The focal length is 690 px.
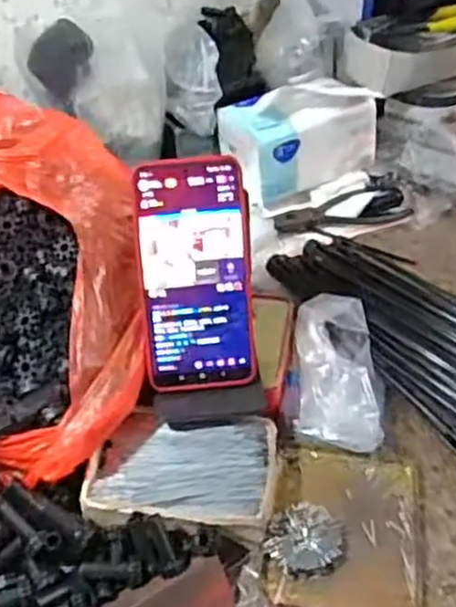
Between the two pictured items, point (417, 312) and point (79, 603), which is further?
point (417, 312)

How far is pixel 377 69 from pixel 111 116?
11.18 inches

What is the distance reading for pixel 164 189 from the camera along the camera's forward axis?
1.539 feet

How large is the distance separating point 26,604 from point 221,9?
655mm

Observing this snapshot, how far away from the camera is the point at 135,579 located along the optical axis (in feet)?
1.470

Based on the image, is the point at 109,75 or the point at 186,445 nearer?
the point at 186,445

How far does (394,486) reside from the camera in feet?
1.687

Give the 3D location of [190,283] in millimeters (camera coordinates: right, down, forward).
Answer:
(-26, -14, 484)

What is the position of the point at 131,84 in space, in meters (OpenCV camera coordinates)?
(-0.096, -0.217, 0.669)

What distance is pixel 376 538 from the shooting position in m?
0.488

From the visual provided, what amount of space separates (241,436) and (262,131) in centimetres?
31.4

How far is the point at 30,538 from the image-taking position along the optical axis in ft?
1.489

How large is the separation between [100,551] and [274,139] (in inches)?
16.18

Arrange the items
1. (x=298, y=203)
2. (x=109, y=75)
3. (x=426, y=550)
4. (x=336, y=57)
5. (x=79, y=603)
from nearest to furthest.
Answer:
(x=79, y=603) → (x=426, y=550) → (x=109, y=75) → (x=298, y=203) → (x=336, y=57)

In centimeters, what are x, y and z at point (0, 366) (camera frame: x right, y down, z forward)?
(-16.5, 4.6, 49.8)

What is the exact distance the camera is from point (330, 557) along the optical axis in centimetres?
46.9

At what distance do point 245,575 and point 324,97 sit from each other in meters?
0.458

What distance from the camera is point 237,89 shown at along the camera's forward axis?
77.6 centimetres

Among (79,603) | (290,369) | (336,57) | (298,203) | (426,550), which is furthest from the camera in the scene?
(336,57)

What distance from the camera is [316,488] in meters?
0.512

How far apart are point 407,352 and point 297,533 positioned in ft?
0.612

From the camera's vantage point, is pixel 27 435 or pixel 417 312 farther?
pixel 417 312

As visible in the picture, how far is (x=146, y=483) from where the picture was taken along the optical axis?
484 millimetres
